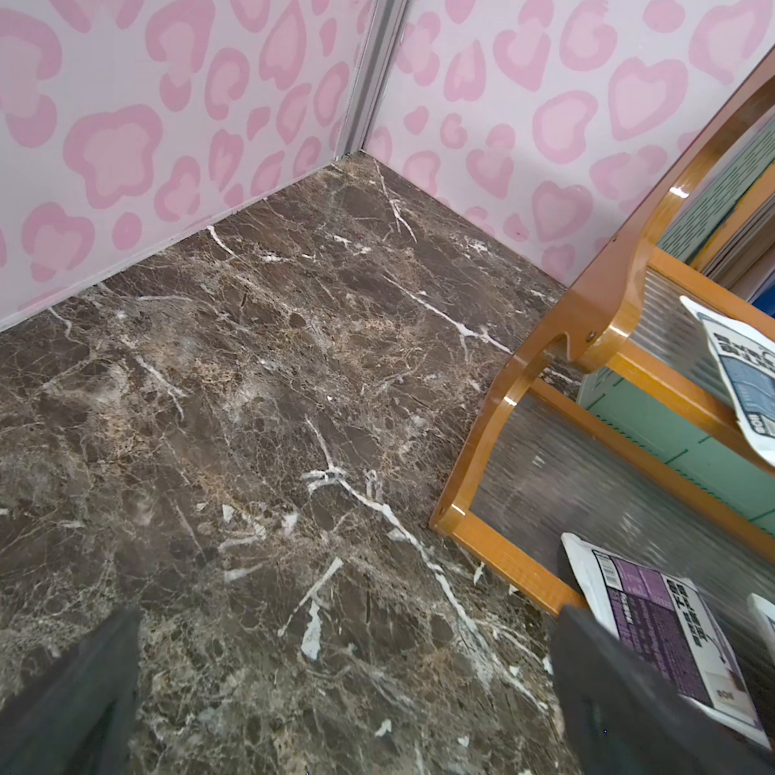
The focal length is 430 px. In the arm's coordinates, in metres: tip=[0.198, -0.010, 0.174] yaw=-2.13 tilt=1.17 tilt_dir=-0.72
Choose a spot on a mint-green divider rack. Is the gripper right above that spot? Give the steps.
Mint-green divider rack: pixel (613, 399)
Spot straight below the gripper: (231, 702)
Error right in the image: about 0.289 m
Error up in the image: about 0.208 m
Image right, in the arm's axes = (cos(yaw), sin(yaw)) = (cos(-2.13), sin(-2.13)) = (-0.531, -0.848)
Image up, in the arm's axes = (-sin(yaw), cos(yaw)) = (0.848, -0.531)
Move = error right * image right + error up * image up = 0.289 * (-0.531, -0.848) + 0.208 * (0.848, -0.531) = (0.023, -0.356) m
Target = tip + move = (0.198, -0.010) + (0.023, -0.356) = (0.221, -0.366) m
Distance to move = sqrt(0.023^2 + (-0.356)^2) = 0.357 m
Lined up (within 0.02 m)? 0.357 >= 0.02, so no
